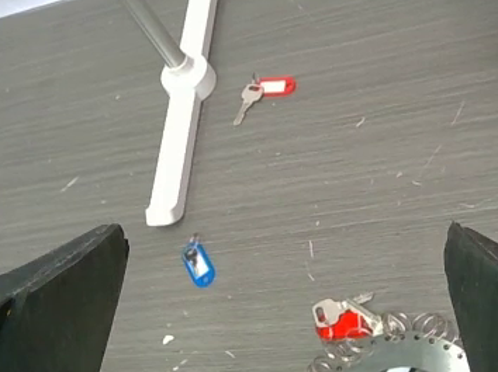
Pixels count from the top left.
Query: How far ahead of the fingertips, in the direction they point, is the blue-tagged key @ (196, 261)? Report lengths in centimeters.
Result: Roughly 18.8 centimeters.
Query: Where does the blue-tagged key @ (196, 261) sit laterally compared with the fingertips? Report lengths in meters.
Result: I'd say 0.087 meters left.
